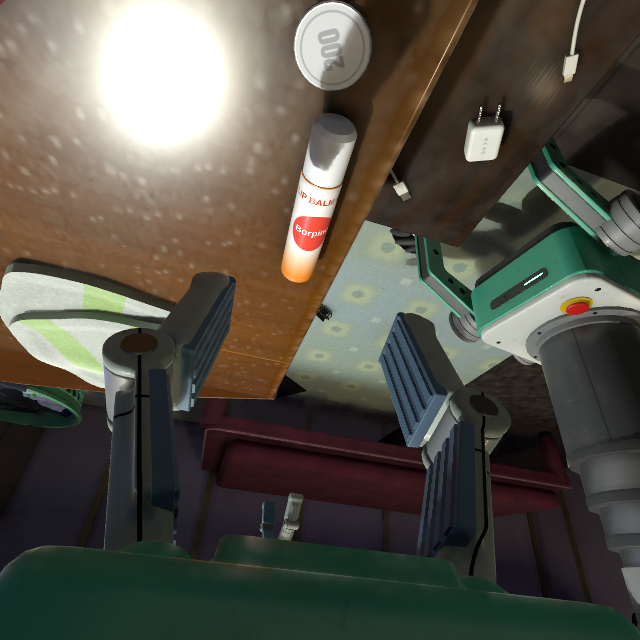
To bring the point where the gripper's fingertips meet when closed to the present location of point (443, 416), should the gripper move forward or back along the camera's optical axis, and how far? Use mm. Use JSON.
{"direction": "back", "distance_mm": 25}

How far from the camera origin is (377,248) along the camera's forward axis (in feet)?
3.630

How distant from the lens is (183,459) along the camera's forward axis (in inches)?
96.59

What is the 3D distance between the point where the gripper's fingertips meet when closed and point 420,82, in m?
0.099

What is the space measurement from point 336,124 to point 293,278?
0.083 meters

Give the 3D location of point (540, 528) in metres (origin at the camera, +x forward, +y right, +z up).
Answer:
(2.860, 1.676, -1.585)

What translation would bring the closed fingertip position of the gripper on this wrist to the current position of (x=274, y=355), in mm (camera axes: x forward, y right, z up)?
(187, -35, -24)

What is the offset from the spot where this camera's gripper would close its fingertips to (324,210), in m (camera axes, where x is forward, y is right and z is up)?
(0.038, 0.005, 0.054)

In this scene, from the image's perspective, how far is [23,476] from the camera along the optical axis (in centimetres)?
216.9

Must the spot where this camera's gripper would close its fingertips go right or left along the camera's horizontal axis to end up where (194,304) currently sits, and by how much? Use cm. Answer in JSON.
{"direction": "left", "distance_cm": 3.2}

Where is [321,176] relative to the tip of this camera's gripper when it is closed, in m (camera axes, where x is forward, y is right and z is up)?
(0.023, 0.003, 0.063)

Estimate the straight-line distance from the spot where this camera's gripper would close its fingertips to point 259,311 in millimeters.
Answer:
142

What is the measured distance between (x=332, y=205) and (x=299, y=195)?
0.049 ft

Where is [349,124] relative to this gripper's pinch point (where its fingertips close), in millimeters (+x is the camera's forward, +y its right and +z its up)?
(16, 14, 80)

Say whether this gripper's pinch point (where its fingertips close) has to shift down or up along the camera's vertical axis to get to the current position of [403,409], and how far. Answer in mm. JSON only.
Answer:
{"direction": "down", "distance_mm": 22}

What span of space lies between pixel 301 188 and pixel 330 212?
17 millimetres

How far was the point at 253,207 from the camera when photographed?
18.8cm

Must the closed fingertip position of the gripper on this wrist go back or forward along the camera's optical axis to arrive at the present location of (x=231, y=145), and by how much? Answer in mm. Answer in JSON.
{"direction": "forward", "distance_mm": 34}

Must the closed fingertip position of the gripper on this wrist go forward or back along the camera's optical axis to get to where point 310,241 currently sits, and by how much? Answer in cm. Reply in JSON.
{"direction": "forward", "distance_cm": 5.3}

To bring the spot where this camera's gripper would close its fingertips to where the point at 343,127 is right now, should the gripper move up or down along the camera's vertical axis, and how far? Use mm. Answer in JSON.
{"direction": "up", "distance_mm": 78}
